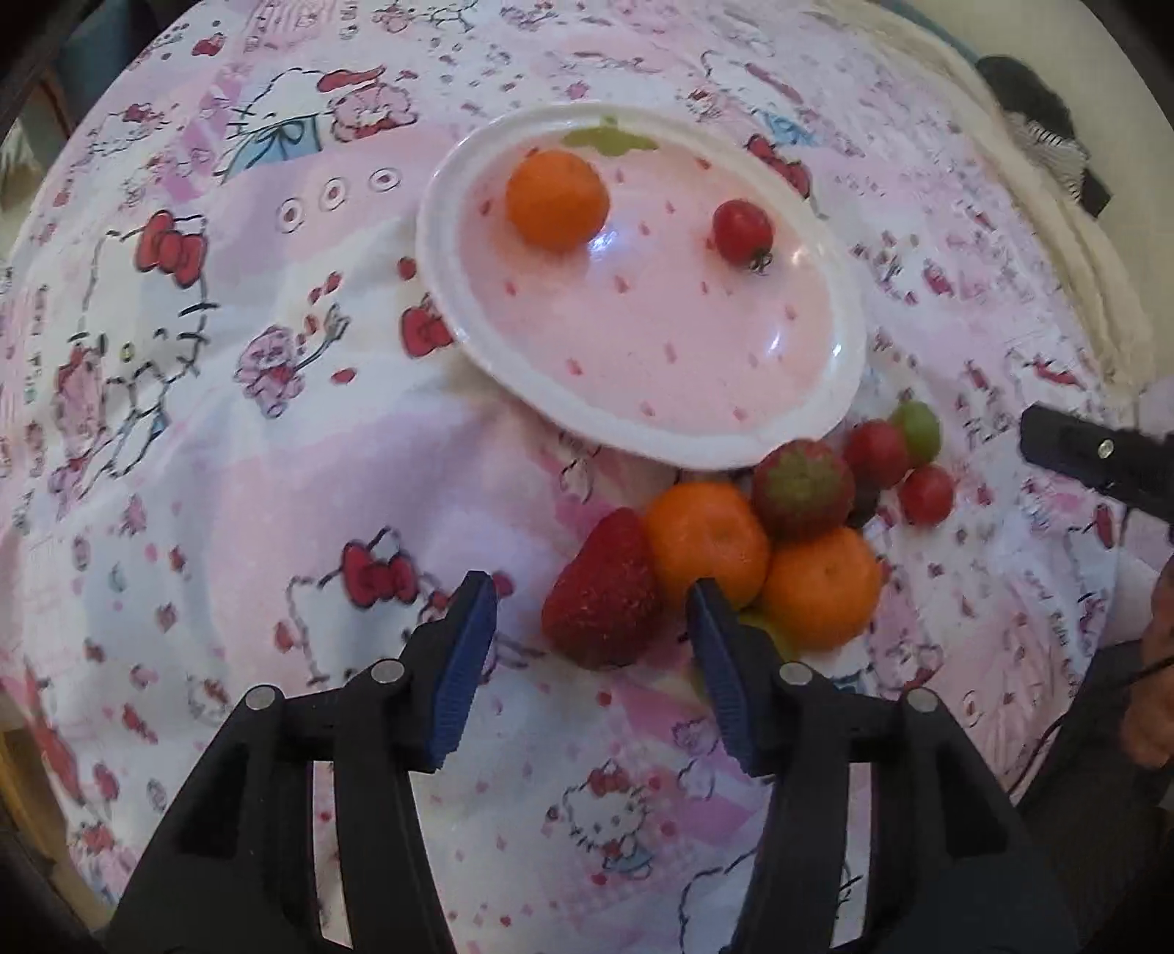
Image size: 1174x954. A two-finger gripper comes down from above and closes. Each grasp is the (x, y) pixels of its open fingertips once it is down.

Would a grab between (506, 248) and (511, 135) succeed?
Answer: No

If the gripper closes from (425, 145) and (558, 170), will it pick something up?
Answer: No

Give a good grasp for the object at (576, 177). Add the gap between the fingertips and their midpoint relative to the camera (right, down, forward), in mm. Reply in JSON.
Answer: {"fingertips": [[481, 186], [624, 237]], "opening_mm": 64, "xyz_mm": [-15, -107, 163]}

